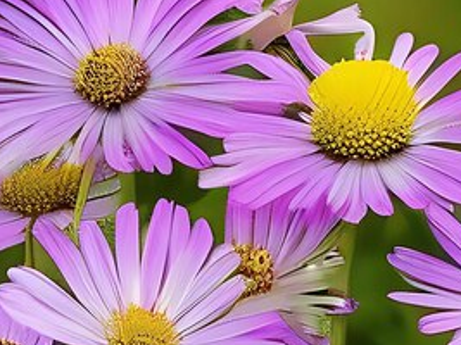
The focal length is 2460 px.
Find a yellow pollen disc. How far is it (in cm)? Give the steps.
Position in the image: (363, 111)
Edge pixels: (311, 114), (416, 104)
Span in pixels = sqrt((416 - 311)^2 + (114 - 104)^2) = 105 px
Actual span: about 1.2 cm
Distance = focal length * actual span / span in pixels = 2460 * 1.2 / 105 = 28.1 cm
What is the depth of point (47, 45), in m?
0.31
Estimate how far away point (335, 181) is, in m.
0.28
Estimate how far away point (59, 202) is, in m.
0.30
